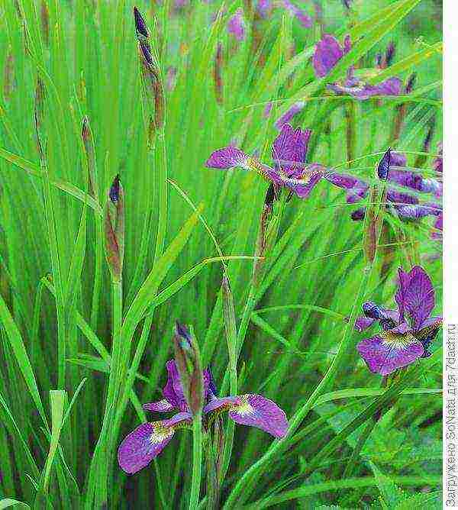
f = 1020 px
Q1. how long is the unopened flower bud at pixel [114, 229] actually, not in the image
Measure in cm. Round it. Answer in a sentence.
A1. Tip to tip, the unopened flower bud at pixel [114, 229] measures about 5 centimeters.

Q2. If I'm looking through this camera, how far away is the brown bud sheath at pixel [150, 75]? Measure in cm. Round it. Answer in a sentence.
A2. The range from the camera to the brown bud sheath at pixel [150, 75] is 49 centimeters.

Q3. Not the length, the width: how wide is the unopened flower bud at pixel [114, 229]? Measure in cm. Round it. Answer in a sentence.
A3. A grasp on the unopened flower bud at pixel [114, 229] requires a jaw opening of about 1 centimeter.

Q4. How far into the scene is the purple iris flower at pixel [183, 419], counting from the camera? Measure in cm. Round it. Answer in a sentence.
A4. The camera is separated from the purple iris flower at pixel [183, 419] by 53 centimeters.

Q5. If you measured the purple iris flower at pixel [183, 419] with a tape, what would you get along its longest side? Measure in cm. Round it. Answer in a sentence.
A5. Taking its longest dimension, the purple iris flower at pixel [183, 419] measures about 8 centimeters.

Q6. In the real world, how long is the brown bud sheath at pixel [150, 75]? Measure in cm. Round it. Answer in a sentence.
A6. At full length, the brown bud sheath at pixel [150, 75] measures close to 6 centimeters.

